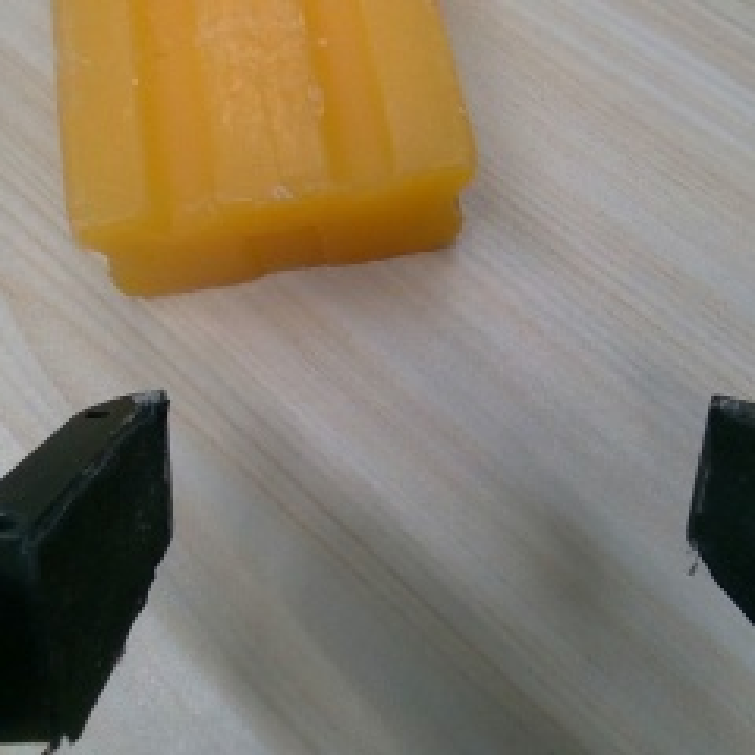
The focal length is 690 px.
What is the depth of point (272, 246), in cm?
13.1
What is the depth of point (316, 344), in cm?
13.9
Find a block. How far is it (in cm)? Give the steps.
Pixel: (256, 127)
Endpoints: (61, 147), (476, 147)
Apparent span = 476 - 61 = 415 px
Actual span: about 7.2 cm
Distance from the camera = focal length * actual span / apparent span = 690 * 7.2 / 415 = 12.0 cm
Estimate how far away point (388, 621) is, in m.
0.125
